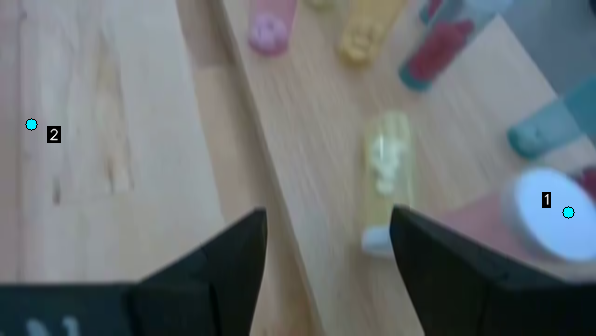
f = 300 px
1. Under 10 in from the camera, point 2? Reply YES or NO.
YES
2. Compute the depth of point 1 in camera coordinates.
It's 3.3 in away.
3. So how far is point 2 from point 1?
Close to 9.8 in.
